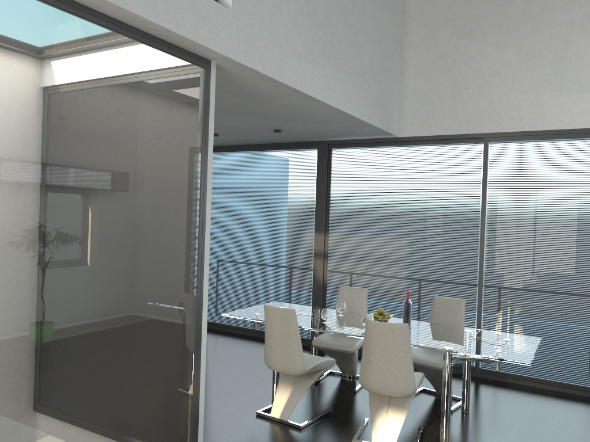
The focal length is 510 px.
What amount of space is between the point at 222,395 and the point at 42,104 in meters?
3.32

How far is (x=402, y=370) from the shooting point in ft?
12.2

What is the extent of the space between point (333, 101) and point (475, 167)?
2.08m

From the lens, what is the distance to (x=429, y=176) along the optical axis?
5.94 m

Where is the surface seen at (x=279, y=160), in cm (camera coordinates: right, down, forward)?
(-21, -83, 698)

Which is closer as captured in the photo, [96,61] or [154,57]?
[96,61]

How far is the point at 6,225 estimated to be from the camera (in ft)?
7.23

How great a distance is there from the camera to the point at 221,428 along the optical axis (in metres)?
4.05

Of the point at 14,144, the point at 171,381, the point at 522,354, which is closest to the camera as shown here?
the point at 14,144

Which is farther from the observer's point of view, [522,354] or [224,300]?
[224,300]

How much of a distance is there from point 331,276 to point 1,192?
478 cm

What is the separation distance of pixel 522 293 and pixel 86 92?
4.73m

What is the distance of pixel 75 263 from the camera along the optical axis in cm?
251

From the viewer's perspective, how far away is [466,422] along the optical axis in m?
4.35

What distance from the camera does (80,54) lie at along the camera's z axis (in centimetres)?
249

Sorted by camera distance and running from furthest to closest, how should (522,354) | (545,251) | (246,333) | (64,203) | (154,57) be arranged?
(246,333), (545,251), (522,354), (154,57), (64,203)

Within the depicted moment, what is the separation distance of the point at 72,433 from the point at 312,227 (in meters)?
4.49

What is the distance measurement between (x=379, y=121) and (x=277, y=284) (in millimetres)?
2673

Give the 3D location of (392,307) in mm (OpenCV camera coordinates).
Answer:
(1170, 1038, 6159)

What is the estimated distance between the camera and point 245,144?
726cm

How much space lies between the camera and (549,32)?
533 centimetres

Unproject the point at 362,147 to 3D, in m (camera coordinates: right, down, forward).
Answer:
(0.84, -0.93, 6.40)

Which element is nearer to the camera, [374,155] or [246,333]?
[374,155]
